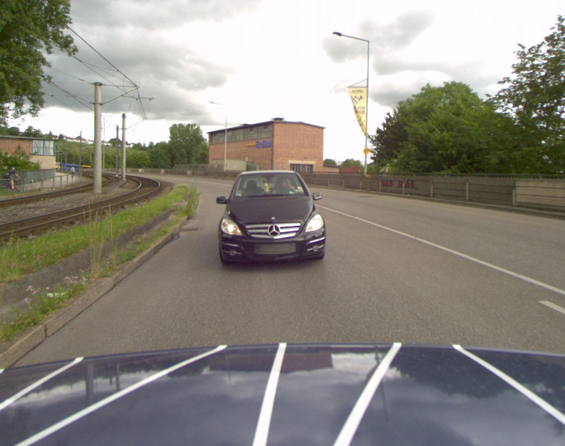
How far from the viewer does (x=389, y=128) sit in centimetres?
3198

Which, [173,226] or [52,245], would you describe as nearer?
[52,245]

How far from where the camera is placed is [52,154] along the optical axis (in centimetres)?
5024

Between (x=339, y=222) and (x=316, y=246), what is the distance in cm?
546

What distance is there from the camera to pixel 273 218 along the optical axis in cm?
554

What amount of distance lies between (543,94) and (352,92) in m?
10.8

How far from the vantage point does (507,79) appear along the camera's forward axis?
15.7 metres

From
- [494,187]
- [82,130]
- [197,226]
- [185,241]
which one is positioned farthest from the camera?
[82,130]

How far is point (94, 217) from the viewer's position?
11556 millimetres

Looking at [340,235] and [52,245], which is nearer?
[52,245]

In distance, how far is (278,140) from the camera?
51529 millimetres

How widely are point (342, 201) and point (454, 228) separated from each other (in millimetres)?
7805

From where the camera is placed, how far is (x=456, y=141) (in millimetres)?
21760

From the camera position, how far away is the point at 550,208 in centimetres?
985

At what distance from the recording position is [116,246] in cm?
631

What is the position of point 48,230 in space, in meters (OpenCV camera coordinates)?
(-6.23, 0.16, 9.18)

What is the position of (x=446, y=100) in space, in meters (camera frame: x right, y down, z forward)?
(17.43, -12.96, 34.41)

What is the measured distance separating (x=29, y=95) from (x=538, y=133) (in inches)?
1261

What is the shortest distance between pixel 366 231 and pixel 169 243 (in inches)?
200

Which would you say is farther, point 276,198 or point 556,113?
point 556,113

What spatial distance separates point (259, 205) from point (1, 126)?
2214cm

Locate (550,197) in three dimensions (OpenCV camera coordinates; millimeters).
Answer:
(7779, -755, 9807)

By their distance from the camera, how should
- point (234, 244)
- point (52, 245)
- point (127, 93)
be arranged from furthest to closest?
point (127, 93)
point (52, 245)
point (234, 244)
